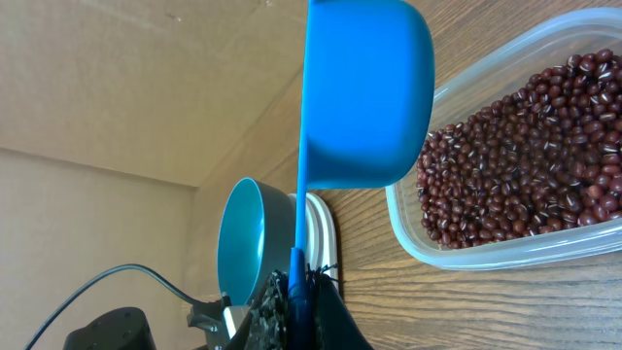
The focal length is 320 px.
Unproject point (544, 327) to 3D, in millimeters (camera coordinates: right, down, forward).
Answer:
(149, 97, 198)

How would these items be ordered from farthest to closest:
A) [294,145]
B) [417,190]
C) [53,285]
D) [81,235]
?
[81,235]
[53,285]
[294,145]
[417,190]

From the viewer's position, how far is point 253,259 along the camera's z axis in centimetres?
47.3

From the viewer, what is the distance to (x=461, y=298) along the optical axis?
0.25m

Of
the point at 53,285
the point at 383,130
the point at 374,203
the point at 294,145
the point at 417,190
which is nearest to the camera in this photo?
the point at 383,130

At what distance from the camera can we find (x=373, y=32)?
3.83 inches

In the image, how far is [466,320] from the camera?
24.0 centimetres

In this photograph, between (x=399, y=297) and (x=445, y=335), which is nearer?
(x=445, y=335)

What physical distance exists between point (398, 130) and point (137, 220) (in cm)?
112.6

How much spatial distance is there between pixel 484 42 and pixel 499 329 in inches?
9.07

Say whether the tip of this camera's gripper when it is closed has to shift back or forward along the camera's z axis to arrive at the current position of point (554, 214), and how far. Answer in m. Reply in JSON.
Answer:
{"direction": "forward", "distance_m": 0.074}

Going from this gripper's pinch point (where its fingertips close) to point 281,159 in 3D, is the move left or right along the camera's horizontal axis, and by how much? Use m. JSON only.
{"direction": "left", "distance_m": 0.050}

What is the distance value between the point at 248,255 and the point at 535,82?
0.41 metres

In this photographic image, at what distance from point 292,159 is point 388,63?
0.45 metres

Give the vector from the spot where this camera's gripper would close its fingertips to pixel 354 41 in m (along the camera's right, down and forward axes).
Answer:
(0.014, -0.076, 0.002)

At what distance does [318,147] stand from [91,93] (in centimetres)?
72.5

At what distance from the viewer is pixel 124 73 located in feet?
1.95

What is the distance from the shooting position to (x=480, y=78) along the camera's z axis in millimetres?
196

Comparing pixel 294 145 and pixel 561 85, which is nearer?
pixel 561 85

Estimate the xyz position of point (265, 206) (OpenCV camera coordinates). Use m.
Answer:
(-0.048, 0.037, 0.354)

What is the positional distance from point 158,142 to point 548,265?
0.86m

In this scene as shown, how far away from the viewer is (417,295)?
28.2 cm

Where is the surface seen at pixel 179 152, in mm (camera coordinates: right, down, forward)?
(-365, -61, 889)

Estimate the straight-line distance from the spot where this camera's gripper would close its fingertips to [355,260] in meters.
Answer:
0.28

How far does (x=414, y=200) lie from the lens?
0.23 m

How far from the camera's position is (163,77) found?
0.61 metres

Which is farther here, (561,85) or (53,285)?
(53,285)
